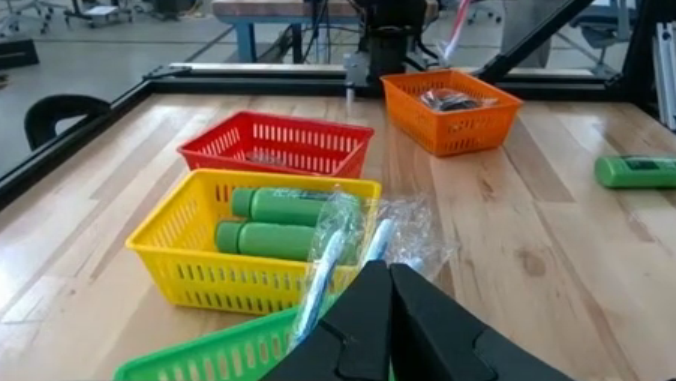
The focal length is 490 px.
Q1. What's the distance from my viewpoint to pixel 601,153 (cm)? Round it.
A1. 65 cm

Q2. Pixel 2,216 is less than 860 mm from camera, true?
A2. Yes

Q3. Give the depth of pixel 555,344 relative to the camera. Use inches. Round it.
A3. 13 in

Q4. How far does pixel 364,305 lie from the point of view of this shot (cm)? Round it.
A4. 8 cm

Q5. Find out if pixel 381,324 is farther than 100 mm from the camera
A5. No

